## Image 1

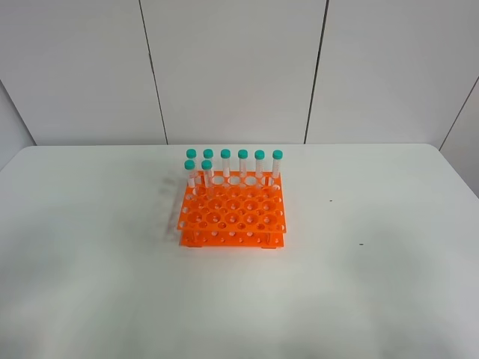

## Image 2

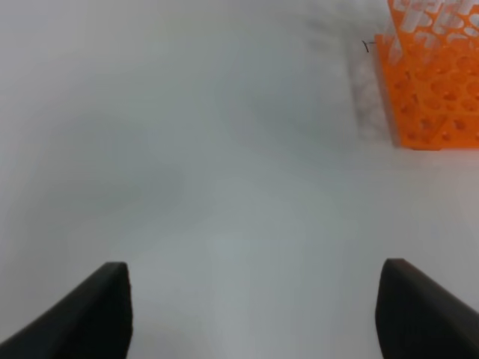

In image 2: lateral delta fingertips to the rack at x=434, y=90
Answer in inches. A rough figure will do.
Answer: right 7 inches
